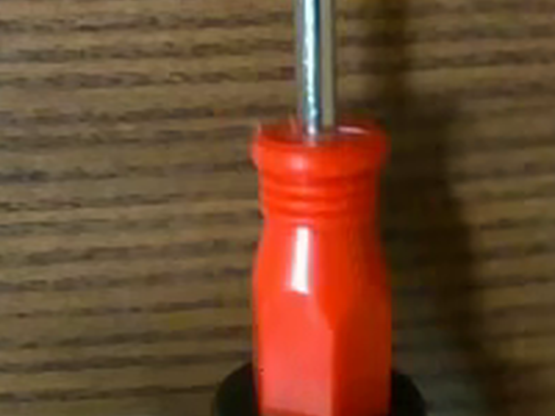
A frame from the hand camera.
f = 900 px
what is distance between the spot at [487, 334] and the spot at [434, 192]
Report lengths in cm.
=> 1.6 cm
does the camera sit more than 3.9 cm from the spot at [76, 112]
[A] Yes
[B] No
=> A
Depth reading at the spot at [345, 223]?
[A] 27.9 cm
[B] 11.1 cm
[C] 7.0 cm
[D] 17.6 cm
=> C
